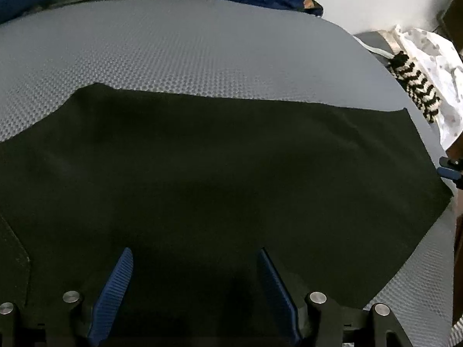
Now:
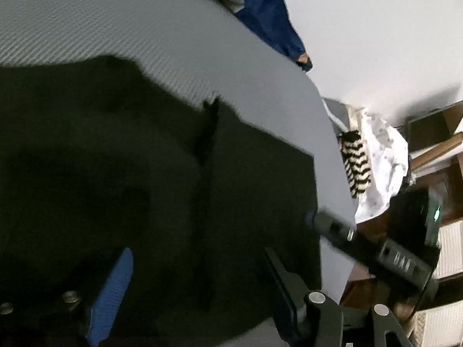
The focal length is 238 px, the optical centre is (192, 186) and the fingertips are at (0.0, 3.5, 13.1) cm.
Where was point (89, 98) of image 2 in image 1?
[76, 137]
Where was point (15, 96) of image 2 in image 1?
[10, 165]
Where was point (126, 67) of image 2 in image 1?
[96, 93]
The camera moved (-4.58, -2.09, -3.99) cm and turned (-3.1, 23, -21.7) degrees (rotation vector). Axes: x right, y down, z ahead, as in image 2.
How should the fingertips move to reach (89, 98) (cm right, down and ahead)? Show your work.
In image 1: (76, 137)
Lens distortion: large, but it has little effect on this depth
With the camera's turn undone = (76, 137) rotated by (3.1, -23, 21.7) degrees = (-38, 28)
Disparity in x = -38 - 89 = -127 px
Pixels from centre = -38 - 192 = -230 px
Depth = (focal length * move right - pixels from centre * move ahead) / disparity = (238 * (-4.58) - (-230) * (-3.99)) / (-127) = (-1090.04 - 917.7) / (-127) = -2007.74 / (-127) = 15.8 cm
Right of the camera ≈ -7.8 cm
Down from the camera ≈ -6.6 cm
From the fingertips = (right, down, depth) - fingertips = (-7.8, -6.6, 15.8) - (0.0, 3.5, 13.1) = (-7.8, -10.1, 2.7) cm
Between the fingers? no
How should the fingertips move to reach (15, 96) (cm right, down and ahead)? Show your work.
In image 1: (10, 165)
Lens distortion: too large to triangulate
Depth by eye ≈ 11.4 cm
Right of the camera ≈ -11.5 cm
Down from the camera ≈ -5.8 cm
From the fingertips = (right, down, depth) - fingertips = (-11.5, -5.8, 11.4) - (0.0, 3.5, 13.1) = (-11.5, -9.3, -1.7) cm
Between the fingers? no
